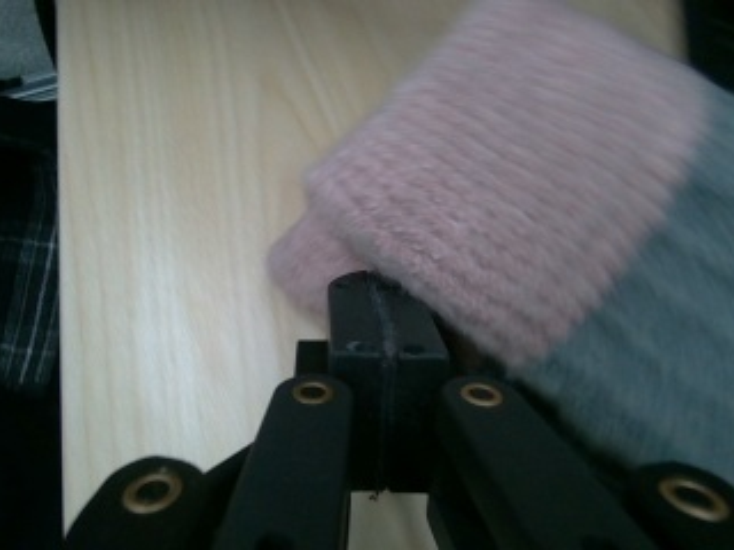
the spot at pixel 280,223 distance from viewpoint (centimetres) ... 13.3
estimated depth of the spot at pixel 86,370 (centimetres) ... 11.6
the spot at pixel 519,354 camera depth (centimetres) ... 9.5
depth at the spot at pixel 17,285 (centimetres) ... 21.4
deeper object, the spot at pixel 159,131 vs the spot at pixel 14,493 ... spot at pixel 14,493
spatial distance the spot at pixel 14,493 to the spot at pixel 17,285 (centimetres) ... 9.1
